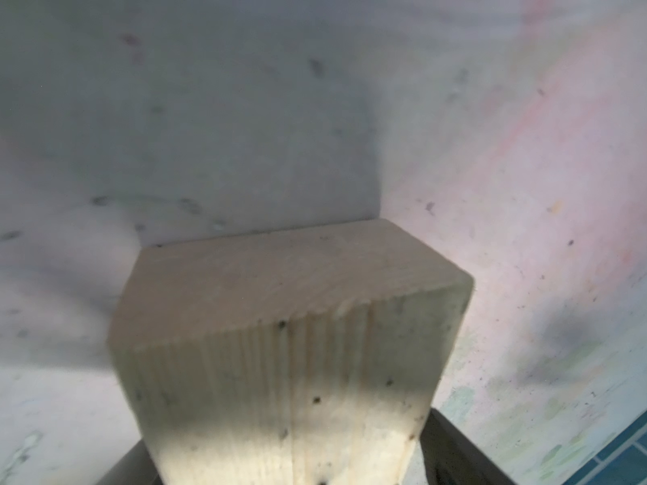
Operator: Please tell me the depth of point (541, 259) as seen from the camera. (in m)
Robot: 0.149 m
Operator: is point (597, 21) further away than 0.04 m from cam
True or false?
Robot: true
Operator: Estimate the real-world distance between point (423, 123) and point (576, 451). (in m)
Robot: 0.563 m
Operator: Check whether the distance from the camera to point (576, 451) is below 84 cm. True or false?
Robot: true
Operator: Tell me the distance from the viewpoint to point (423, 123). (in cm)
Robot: 9.1 cm
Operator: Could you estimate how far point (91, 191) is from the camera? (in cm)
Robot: 6.3 cm
